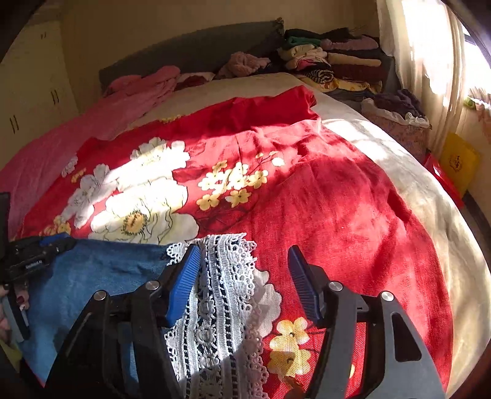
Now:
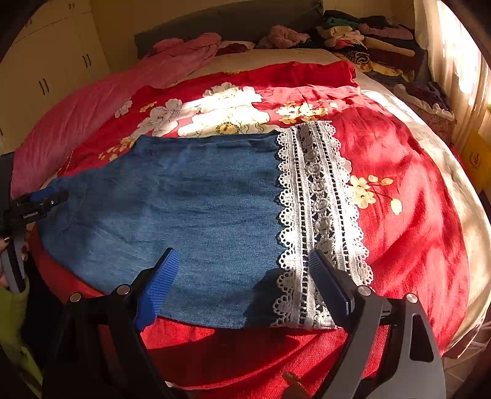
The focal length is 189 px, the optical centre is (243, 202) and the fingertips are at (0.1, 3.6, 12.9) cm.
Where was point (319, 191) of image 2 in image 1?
[210, 370]
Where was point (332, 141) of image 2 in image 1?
[238, 284]
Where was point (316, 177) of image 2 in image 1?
[207, 349]
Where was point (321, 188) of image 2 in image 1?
[212, 368]
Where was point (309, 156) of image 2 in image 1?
[202, 309]
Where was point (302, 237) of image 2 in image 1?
out of view
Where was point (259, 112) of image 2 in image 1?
[177, 187]
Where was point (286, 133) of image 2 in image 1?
[178, 261]
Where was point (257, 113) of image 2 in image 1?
[175, 189]
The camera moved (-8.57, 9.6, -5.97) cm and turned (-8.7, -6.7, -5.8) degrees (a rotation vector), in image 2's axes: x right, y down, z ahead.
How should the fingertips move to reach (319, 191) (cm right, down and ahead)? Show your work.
In image 1: (210, 370)
Lens distortion: too large to triangulate
Depth ≈ 15.4 cm
Right of the camera ≈ 6.6 cm
Down from the camera ≈ -0.9 cm
From the fingertips = (right, down, depth) − fingertips = (6.6, -0.9, 15.4) − (0.1, 3.6, 12.9) = (6.5, -4.5, 2.5) cm
Would closing now pinch that exact spot? no
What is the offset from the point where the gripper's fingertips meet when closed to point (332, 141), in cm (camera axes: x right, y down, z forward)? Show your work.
In image 1: (238, 284)
Lens distortion: too large to triangulate
Depth ≈ 17.2 cm
Right of the camera ≈ 9.2 cm
Down from the camera ≈ -6.2 cm
From the fingertips = (right, down, depth) − fingertips = (9.2, -6.2, 17.2) − (0.1, 3.6, 12.9) = (9.1, -9.8, 4.3) cm
Would closing now pinch that exact spot? no
